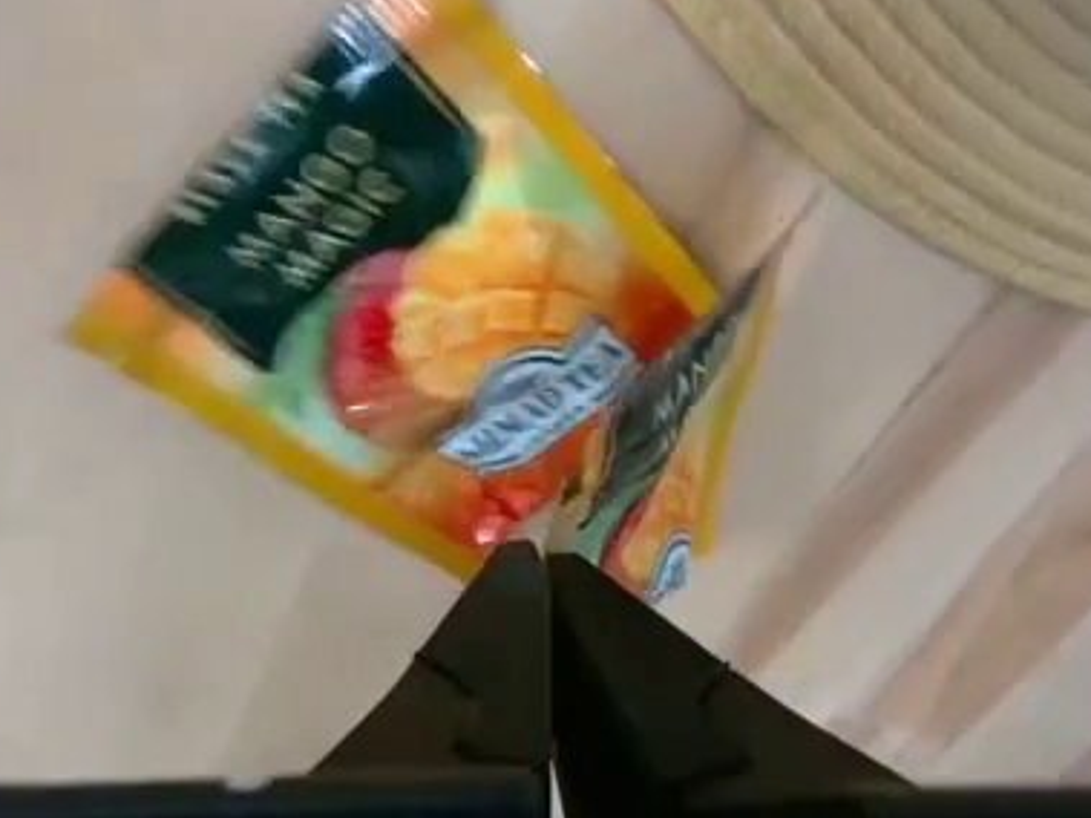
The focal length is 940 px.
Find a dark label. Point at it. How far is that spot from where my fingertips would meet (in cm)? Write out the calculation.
Where the fingertips would meet: at (555, 589), depth ~ 11.0 cm
Dark label: at (335, 182), depth ~ 12.1 cm
Forward = object depth - fingertip depth = 12.1 - 11.0 = 1.1 cm
Right of the fingertips ~ -2.7 cm
Down from the fingertips ~ -5.1 cm
Total distance = sqrt(forward**2 + right**2 + down**2) = sqrt(1.1**2 + (-2.7)**2 + (-5.1)**2) = 5.9 cm
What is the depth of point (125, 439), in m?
0.139
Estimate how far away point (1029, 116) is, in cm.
13.3
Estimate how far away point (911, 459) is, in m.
0.171
